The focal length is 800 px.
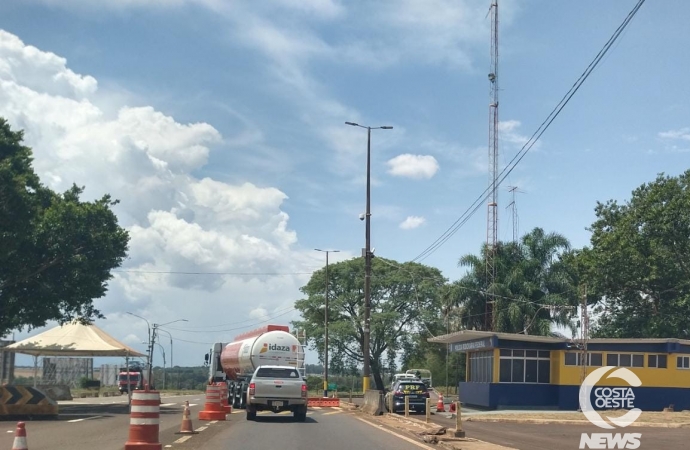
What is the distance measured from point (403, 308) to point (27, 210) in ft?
146

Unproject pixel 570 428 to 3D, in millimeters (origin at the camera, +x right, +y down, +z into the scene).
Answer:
(7088, 6397, 25188)

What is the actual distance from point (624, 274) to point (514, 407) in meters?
18.6

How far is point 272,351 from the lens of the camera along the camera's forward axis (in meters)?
35.6

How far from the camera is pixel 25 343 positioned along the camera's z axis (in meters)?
40.5

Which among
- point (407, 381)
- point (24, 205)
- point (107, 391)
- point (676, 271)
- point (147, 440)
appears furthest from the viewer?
point (107, 391)

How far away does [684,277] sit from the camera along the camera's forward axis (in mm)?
52406

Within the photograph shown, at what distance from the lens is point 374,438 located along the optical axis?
1930 centimetres

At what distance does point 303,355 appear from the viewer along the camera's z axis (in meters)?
36.6

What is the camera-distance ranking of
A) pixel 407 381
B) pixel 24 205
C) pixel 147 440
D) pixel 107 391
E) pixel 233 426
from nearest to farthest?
pixel 147 440, pixel 233 426, pixel 24 205, pixel 407 381, pixel 107 391

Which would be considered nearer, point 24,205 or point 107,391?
point 24,205

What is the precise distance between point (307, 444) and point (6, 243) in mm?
17611

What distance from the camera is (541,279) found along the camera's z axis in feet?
179

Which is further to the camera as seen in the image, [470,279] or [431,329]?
[431,329]

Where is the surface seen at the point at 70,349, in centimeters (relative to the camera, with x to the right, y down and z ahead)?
(-1363, 618, 3978)

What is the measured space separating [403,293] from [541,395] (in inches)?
1222

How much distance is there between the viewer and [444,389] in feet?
245

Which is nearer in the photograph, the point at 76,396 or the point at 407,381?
the point at 407,381

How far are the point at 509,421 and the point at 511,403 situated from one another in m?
10.9

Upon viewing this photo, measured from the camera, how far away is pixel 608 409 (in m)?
36.2

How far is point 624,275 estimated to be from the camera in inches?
2120

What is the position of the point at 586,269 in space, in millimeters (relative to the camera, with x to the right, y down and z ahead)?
(17047, 3141, 56562)

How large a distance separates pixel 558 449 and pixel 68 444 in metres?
10.5
